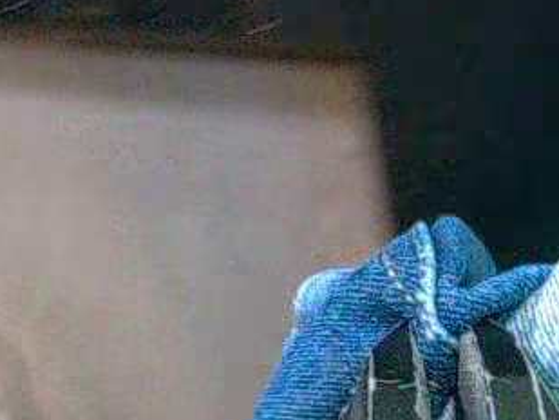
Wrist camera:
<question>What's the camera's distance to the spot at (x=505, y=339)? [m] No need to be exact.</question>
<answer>I'd say 0.09 m.</answer>
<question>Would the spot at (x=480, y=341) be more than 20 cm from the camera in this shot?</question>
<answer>Nope.</answer>
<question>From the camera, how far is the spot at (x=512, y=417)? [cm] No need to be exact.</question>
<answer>Around 8 cm.</answer>
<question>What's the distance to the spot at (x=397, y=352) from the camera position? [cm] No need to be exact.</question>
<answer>9 cm or so.</answer>
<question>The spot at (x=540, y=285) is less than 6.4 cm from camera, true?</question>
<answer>Nope.</answer>
